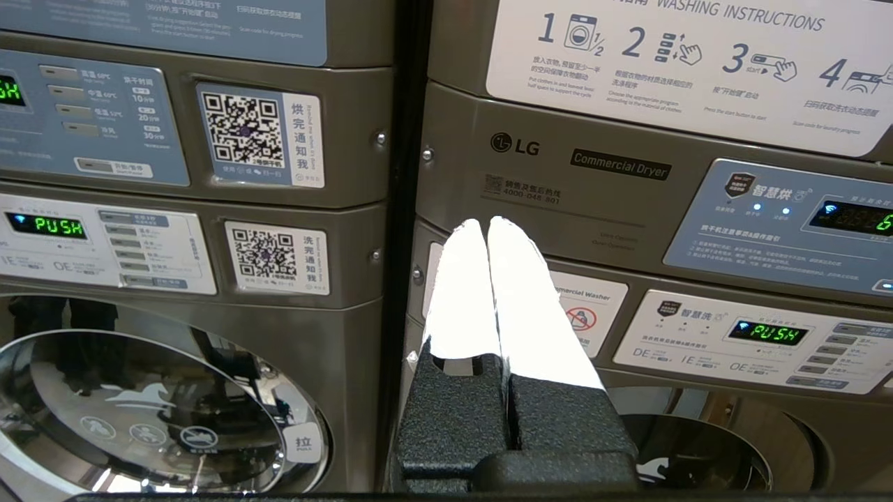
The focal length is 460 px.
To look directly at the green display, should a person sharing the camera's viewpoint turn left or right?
Right.

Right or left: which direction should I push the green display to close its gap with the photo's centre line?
Left.

